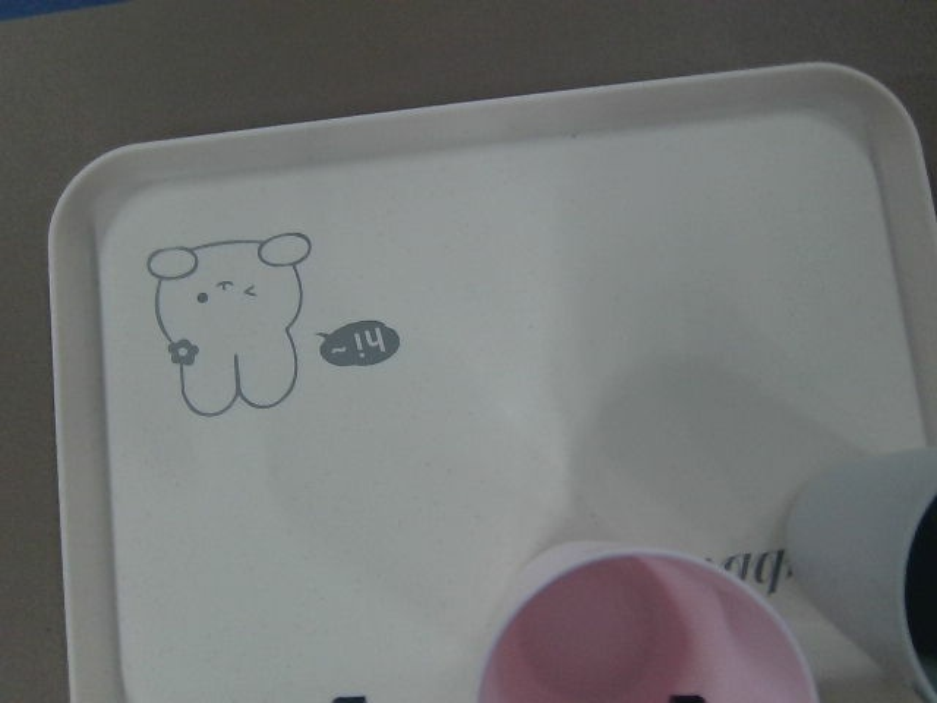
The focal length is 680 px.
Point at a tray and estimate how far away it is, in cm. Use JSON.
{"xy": [378, 358], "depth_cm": 24.4}
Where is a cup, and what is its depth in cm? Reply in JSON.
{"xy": [609, 623], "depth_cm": 23.0}
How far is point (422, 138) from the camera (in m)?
0.250
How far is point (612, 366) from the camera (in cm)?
24.2
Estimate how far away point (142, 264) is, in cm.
24.9
